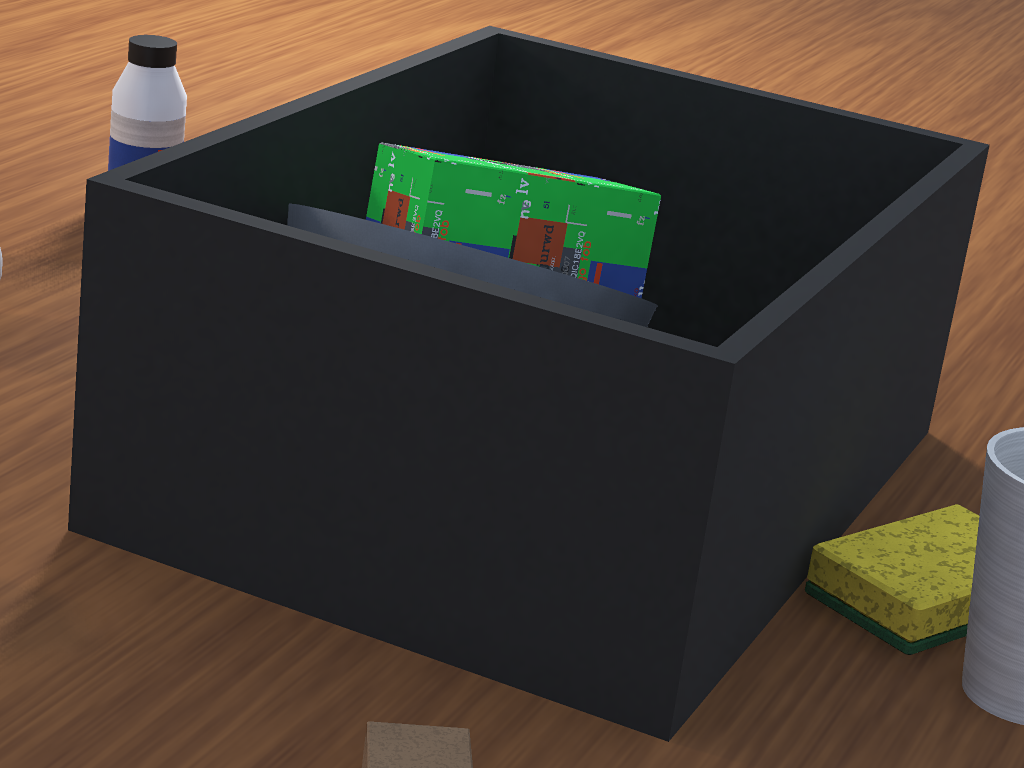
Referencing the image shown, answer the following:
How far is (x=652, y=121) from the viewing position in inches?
50.17

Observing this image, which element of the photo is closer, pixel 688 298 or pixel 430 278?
pixel 430 278

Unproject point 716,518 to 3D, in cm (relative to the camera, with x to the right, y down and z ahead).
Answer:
(8.2, 5.4, 90.3)

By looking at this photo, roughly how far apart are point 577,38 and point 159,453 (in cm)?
109.4

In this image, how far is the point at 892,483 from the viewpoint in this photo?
120.1cm

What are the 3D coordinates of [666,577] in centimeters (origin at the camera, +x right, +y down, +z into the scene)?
(6.2, 7.8, 90.8)

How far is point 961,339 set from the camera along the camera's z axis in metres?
1.42

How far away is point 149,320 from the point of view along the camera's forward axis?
3.215 feet

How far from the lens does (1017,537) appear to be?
94.7 centimetres

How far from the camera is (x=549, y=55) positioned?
4.230 feet

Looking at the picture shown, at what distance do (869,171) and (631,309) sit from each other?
0.25 metres

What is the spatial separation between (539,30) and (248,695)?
119.7cm

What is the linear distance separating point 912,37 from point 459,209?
4.136ft

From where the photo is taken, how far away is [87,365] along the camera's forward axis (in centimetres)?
100.2

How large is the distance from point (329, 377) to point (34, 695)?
0.18 meters

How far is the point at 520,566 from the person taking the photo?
36.85 inches

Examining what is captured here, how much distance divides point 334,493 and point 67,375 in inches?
11.28

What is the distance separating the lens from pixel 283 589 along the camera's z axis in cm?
99.3

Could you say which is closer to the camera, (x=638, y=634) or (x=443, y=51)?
(x=638, y=634)

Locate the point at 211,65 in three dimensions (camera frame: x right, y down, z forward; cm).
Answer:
(-23.8, -25.3, 178.7)

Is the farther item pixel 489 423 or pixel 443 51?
pixel 443 51
